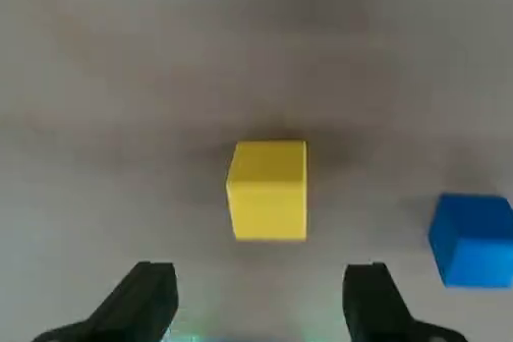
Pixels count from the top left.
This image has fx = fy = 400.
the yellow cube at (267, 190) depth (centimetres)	24
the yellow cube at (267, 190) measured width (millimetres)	50
